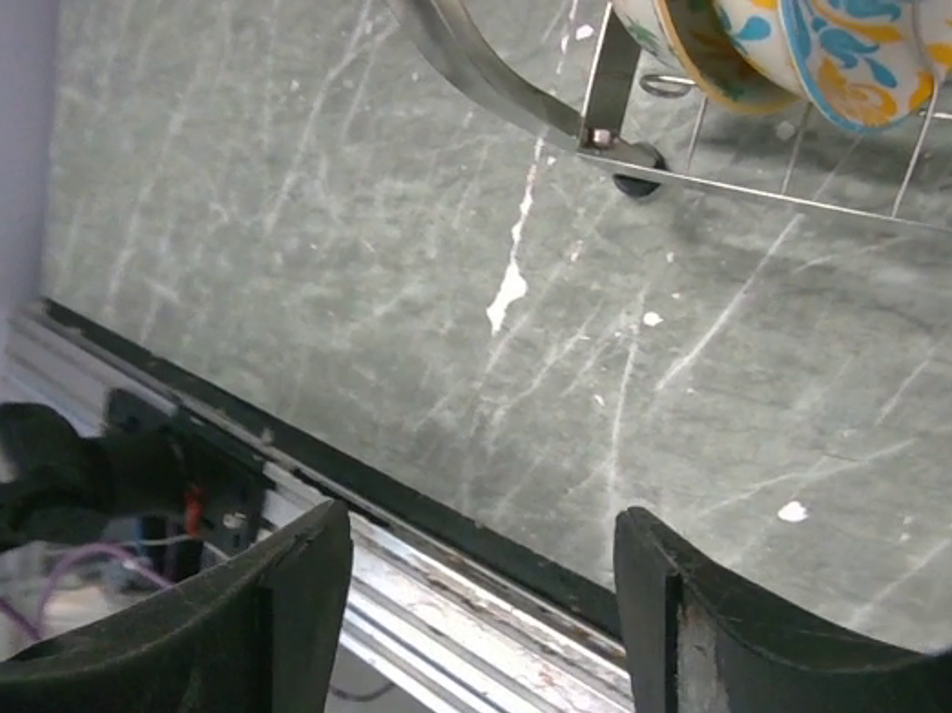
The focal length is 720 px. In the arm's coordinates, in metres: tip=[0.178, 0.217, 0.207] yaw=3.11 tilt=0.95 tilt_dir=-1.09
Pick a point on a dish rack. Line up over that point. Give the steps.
Dish rack: pixel (529, 101)
Where the gripper would land: (762, 436)
Gap right in the picture ≈ -0.050 m
Gap up in the picture ≈ 0.118 m
Picture right, in the arm's axes = (cos(yaw), sin(yaw)) = (cos(3.11), sin(3.11)) = (-1.000, 0.032)
Picture up, in the arm's axes = (-sin(yaw), cos(yaw)) = (-0.032, -1.000)
Move = gap right × picture right + gap up × picture up = -0.050 × (-1.000, 0.032) + 0.118 × (-0.032, -1.000) = (0.046, -0.120) m
New position = tip + move = (0.178, 0.217) + (0.046, -0.120) = (0.224, 0.097) m
Distance to move = √(0.046² + (-0.120)²) = 0.129 m
Lined up before the move (within 0.02 m)? 0.129 ≥ 0.02, so no
